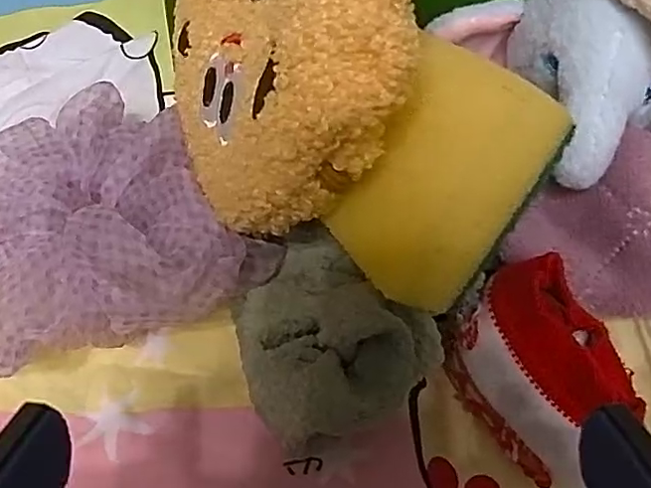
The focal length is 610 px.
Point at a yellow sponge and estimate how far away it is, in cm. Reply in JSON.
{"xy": [450, 192], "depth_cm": 14.7}
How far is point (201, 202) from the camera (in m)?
0.185
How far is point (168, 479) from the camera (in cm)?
17.0
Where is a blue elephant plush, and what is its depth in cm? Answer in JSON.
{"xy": [598, 81], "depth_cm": 16.7}
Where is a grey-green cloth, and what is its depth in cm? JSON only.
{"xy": [330, 362], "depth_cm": 16.2}
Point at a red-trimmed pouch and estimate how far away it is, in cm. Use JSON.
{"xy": [540, 340], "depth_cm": 15.9}
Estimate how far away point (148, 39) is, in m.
0.280
